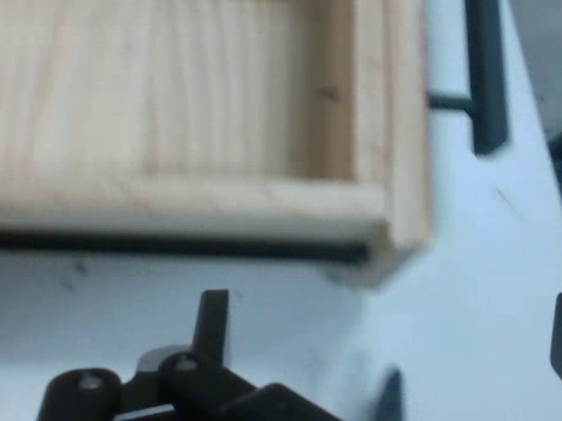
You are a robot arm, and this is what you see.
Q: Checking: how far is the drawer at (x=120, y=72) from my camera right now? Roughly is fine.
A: 42 centimeters
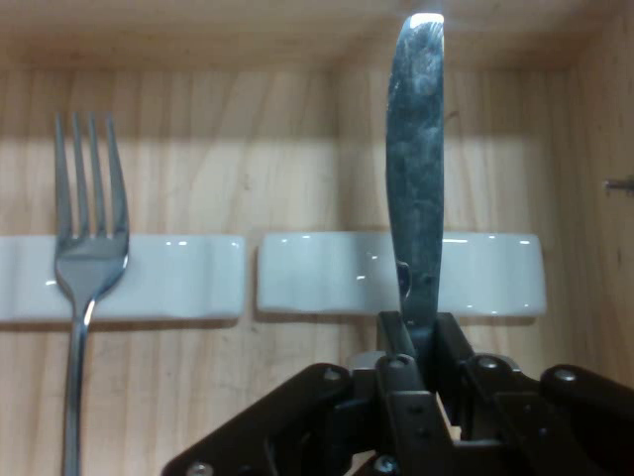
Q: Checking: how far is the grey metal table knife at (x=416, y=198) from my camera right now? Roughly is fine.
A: 17 centimeters
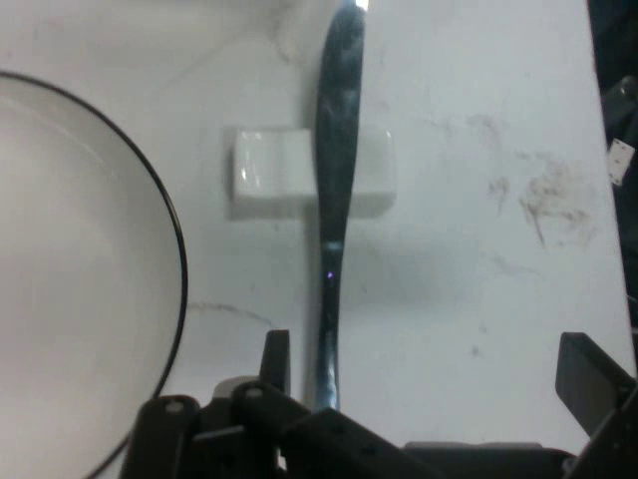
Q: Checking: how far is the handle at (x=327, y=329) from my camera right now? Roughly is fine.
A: 25 centimeters
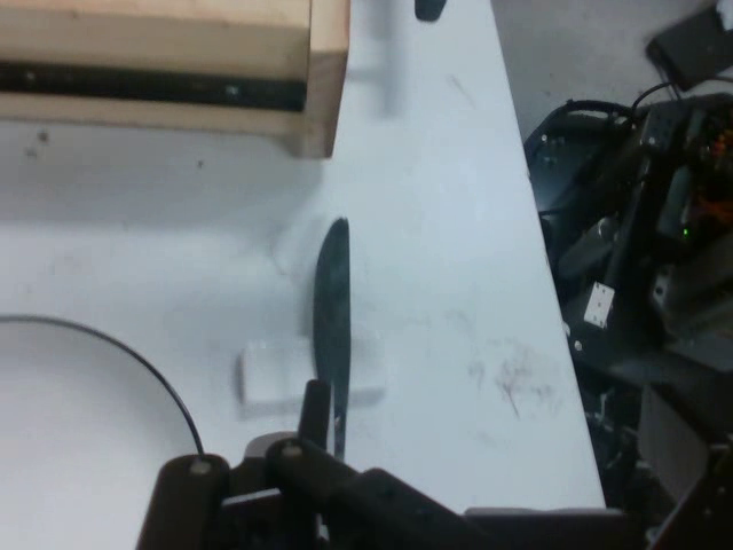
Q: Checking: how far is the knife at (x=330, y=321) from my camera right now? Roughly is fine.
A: 34 centimeters
